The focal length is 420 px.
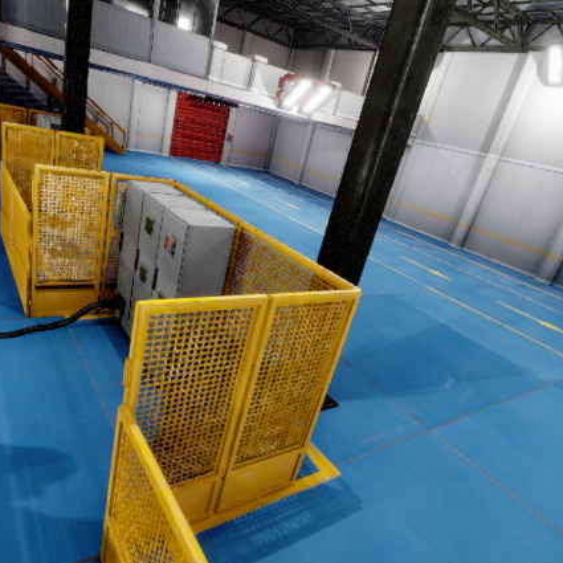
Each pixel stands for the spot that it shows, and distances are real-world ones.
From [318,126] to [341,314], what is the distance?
83.5 feet

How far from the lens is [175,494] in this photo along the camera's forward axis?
3.41 metres

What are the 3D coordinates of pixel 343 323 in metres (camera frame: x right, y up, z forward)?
(0.53, -0.38, 3.78)

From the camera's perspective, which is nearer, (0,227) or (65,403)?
(65,403)

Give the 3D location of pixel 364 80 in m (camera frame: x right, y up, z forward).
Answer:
(4.51, 11.15, 24.51)

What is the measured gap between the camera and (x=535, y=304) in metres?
14.1

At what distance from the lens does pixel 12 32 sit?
10813mm

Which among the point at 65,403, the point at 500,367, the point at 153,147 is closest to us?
the point at 65,403

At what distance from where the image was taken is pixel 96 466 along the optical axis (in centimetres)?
393

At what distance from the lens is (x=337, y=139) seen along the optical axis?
26.2 m

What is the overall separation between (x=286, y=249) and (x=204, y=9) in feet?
84.3

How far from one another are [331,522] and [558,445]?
4.33 meters

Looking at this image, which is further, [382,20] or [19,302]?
[382,20]

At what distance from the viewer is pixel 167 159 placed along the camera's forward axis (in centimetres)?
2515

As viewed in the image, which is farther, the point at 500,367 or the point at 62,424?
the point at 500,367

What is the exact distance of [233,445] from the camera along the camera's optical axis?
140 inches

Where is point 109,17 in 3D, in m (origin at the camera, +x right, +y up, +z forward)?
(-4.98, 7.53, 12.05)

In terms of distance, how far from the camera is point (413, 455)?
5435 mm

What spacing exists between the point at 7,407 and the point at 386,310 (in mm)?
7948

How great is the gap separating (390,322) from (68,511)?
742 cm

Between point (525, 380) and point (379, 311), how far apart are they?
10.0ft

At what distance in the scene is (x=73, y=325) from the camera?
6120 millimetres

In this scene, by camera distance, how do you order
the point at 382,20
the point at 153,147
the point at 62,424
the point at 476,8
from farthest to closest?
the point at 153,147 > the point at 382,20 > the point at 476,8 > the point at 62,424
